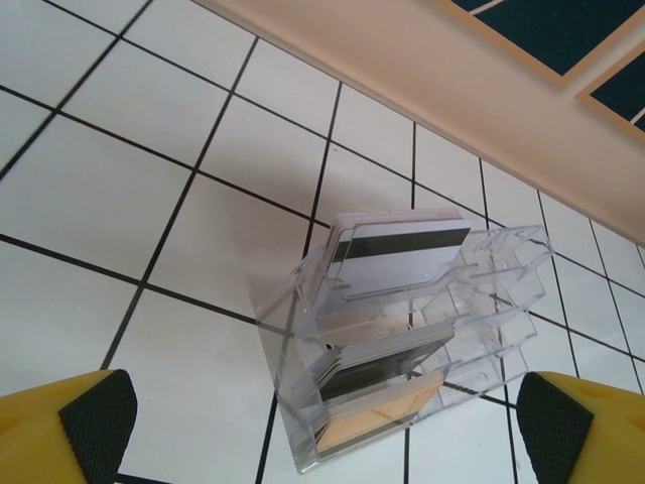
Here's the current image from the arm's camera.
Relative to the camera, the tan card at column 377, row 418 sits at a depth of 232 mm.
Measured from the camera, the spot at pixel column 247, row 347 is 255 mm away.
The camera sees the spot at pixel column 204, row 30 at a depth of 382 mm.
